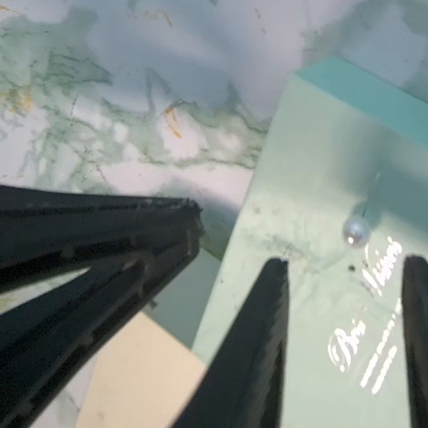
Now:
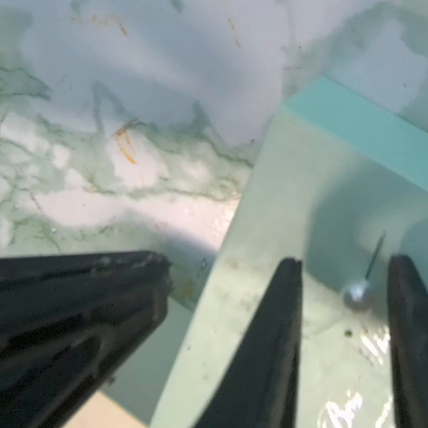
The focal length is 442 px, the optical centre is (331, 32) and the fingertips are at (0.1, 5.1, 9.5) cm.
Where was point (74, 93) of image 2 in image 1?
[131, 78]
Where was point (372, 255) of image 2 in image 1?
[371, 201]
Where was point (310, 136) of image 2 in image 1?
[316, 99]
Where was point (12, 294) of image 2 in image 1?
[76, 217]
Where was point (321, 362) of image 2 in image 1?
[329, 293]
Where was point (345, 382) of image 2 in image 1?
[350, 311]
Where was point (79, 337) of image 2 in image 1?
[129, 261]
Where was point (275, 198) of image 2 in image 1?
[289, 153]
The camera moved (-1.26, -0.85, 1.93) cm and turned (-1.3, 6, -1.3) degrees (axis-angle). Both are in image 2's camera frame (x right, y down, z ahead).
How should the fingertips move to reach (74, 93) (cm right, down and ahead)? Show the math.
In image 1: (131, 78)
Lens distortion: small
Without the rotation = (131, 78) rotated by (1.3, -6, 1.3) degrees = (72, 65)
Disparity in y = 65 - 93 = -28 px
Pixels from centre = 65 - 32 = 33 px
Depth = (focal length * move down - pixels from centre * move ahead) / disparity = (442 * (-0.85) - 33 * 1.93) / (-28) = (-375.7 - 63.69) / (-28) = -439.39 / (-28) = 15.7 cm
Right of the camera ~ -9.2 cm
Down from the camera ~ 2.0 cm
Offset = (right, down, depth) - fingertips = (-9.2, 2.0, 15.7) - (0.1, 5.1, 9.5) = (-9.3, -3.1, 6.2) cm
Between the fingers? no
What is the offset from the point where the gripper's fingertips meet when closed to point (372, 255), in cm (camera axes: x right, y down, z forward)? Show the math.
In image 1: (371, 201)
Lens distortion: small
Without the rotation = (371, 201) rotated by (1.3, -6, 1.3) degrees = (321, 189)
Disparity in y = 189 - 255 = -66 px
Pixels from centre = 189 - 32 = 157 px
Depth = (focal length * move down - pixels from centre * move ahead) / disparity = (442 * (-0.85) - 157 * 1.93) / (-66) = (-375.7 - 303.01) / (-66) = -678.71 / (-66) = 10.3 cm
Right of the camera ~ 0.9 cm
Down from the camera ~ 4.9 cm
Offset = (right, down, depth) - fingertips = (0.9, 4.9, 10.3) - (0.1, 5.1, 9.5) = (0.8, -0.2, 0.8) cm
Between the fingers? maybe
